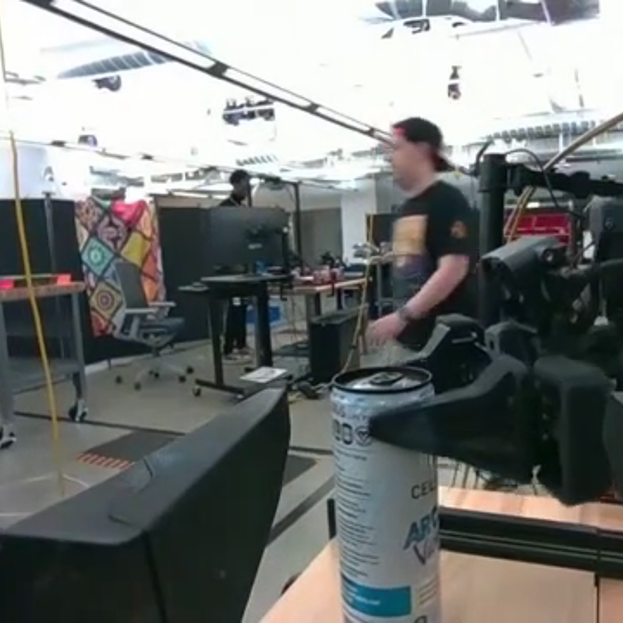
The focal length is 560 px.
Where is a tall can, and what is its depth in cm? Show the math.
Position in the image: (386, 478)
Endpoints: (334, 497), (436, 493)
Size in pixels = √((436 − 334)² + (497 − 493)²) = 102 px
Physical size ≈ 5.3 cm
Depth = focal length × physical size / size in pixels = 560 × 5.3 / 102 = 29.1 cm
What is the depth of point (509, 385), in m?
0.27
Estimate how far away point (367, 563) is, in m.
0.28
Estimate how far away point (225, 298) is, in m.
4.27
